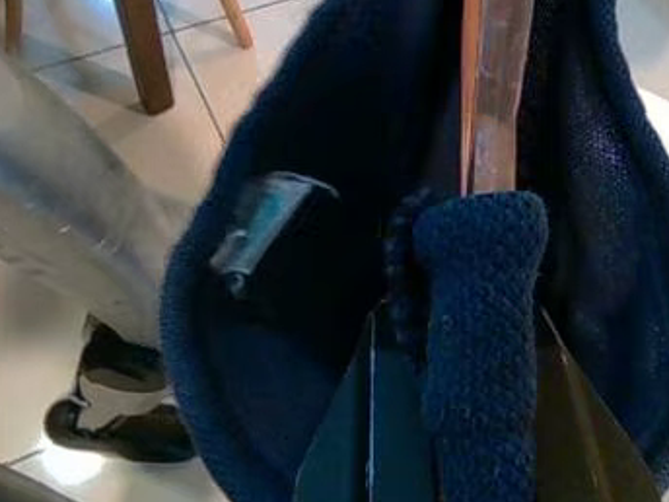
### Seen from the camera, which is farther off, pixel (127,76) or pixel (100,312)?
Pixel (127,76).

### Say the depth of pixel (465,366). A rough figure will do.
Approx. 7cm.

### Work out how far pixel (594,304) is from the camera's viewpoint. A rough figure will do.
Approx. 11cm.

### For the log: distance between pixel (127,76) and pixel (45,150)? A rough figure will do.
Approx. 73cm.

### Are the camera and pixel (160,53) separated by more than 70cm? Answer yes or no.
Yes.

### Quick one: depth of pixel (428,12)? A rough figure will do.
Approx. 11cm.

